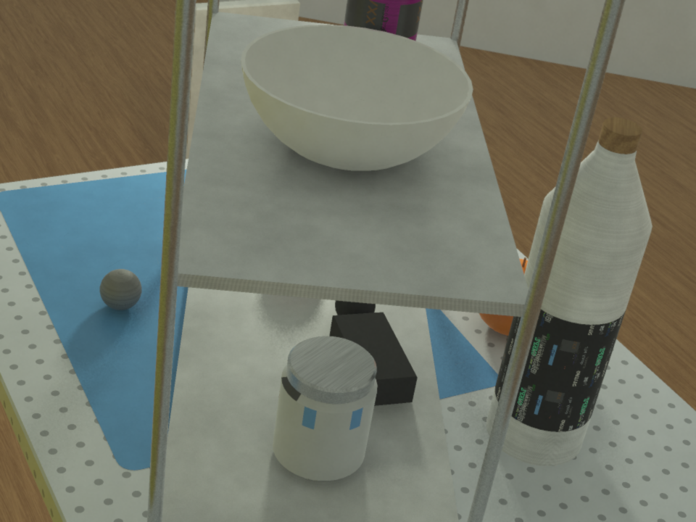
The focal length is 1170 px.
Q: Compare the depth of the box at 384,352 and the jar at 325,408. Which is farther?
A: That would be the box.
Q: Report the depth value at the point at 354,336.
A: It's roughly 107.5 centimeters from the lens.
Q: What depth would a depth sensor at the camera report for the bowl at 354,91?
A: The camera is 97.0 centimeters from the bowl at 354,91.
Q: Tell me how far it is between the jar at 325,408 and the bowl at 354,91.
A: Approximately 26.4 centimeters.
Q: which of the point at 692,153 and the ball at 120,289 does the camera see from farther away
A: It would be the point at 692,153.
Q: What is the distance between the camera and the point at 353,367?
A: Somewhere near 92.7 centimeters.
